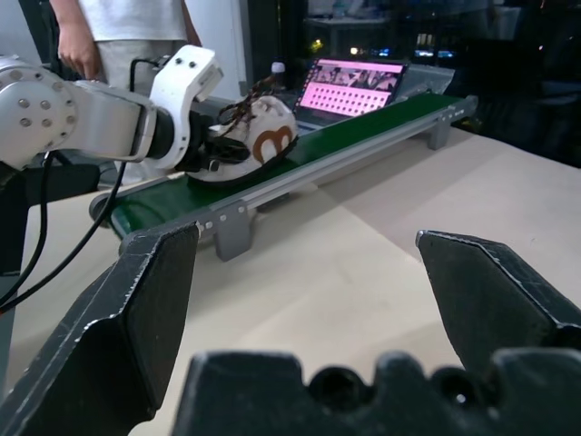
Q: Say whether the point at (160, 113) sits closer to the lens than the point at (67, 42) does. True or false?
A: true
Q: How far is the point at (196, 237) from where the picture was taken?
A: 103 mm
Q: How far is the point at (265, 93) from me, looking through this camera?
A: 441 mm
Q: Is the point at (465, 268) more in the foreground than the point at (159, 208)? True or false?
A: true
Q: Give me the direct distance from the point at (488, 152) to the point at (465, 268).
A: 629 mm
